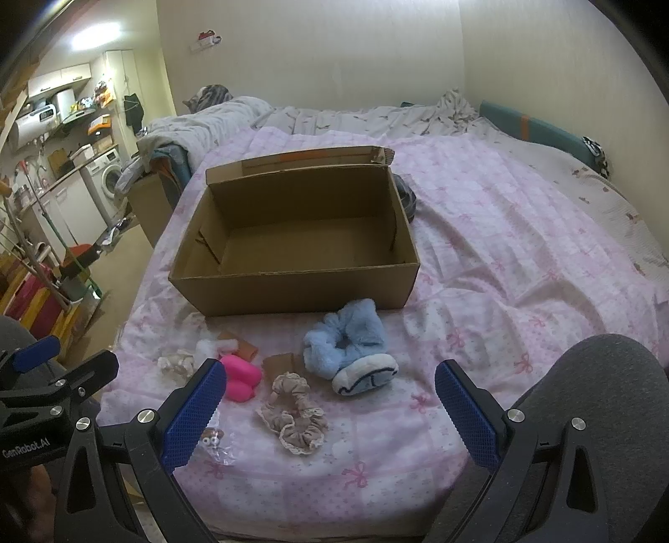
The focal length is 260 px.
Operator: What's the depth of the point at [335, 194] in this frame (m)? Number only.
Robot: 0.381
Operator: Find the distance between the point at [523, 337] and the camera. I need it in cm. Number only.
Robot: 21.8
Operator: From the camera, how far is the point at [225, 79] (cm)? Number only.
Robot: 118.9
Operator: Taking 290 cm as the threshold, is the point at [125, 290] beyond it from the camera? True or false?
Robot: False.
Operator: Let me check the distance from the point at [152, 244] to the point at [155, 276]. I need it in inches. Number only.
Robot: 31.0
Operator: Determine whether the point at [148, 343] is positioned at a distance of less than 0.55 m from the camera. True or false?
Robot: True.
